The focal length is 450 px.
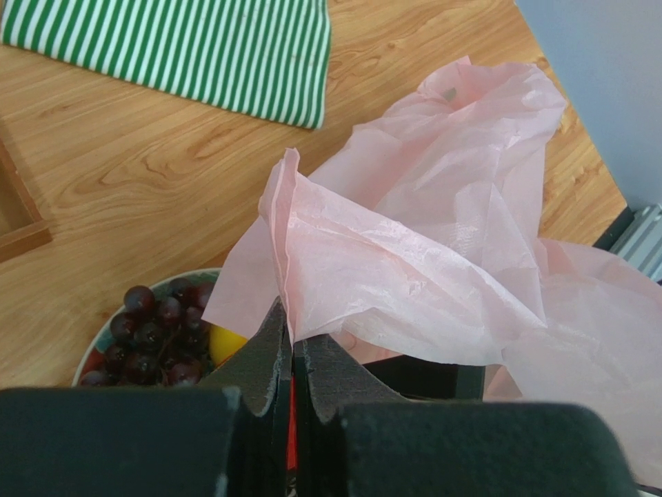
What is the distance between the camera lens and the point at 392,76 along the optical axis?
1.734 ft

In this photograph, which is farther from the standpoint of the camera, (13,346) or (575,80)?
(575,80)

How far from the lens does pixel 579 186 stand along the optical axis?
0.663 metres

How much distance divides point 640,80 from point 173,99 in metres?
0.628

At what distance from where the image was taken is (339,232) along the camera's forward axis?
0.433 feet

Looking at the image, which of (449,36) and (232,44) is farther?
(449,36)

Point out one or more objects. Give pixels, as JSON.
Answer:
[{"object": "plastic bag", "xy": [429, 237]}]

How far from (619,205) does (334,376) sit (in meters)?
0.755

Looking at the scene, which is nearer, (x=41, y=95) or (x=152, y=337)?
(x=152, y=337)

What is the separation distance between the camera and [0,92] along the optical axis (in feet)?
1.080

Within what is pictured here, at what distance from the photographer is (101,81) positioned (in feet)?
1.206

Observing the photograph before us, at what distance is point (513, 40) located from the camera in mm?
651

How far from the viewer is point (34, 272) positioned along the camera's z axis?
0.321m

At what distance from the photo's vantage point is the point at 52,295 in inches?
12.74

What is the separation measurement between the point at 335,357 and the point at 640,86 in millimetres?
739

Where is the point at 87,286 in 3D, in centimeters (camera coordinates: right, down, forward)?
(-19.1, 3.0, 33.6)

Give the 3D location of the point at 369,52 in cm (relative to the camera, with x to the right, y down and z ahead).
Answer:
(4.4, -22.4, 51.8)

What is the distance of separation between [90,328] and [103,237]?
7.3cm
